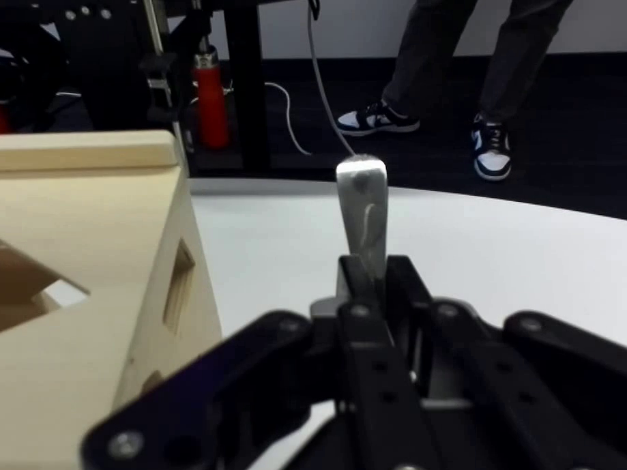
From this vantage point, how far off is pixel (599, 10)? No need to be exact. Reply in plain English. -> The picture puts pixel (599, 10) at a depth of 1943 mm.
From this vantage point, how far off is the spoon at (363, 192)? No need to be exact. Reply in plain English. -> The picture puts the spoon at (363, 192) at a depth of 189 mm.
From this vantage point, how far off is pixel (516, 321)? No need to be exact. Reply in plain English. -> The picture puts pixel (516, 321) at a depth of 126 mm.
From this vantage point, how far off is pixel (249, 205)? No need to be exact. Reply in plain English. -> The picture puts pixel (249, 205) at a depth of 371 mm.
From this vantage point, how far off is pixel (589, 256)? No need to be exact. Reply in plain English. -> The picture puts pixel (589, 256) at a depth of 337 mm.
